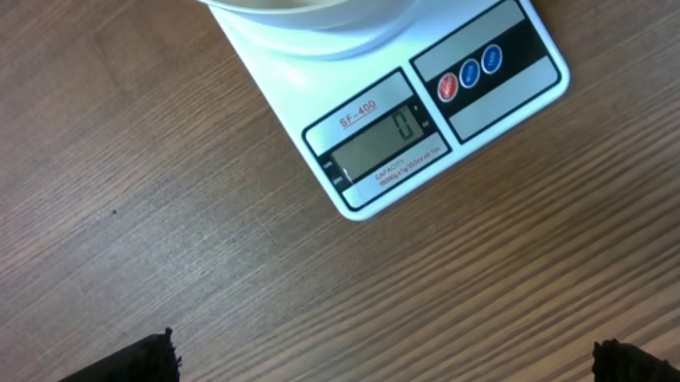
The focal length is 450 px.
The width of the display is 2 centimetres.
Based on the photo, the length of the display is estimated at 5 centimetres.
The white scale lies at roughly 25 centimetres from the camera.
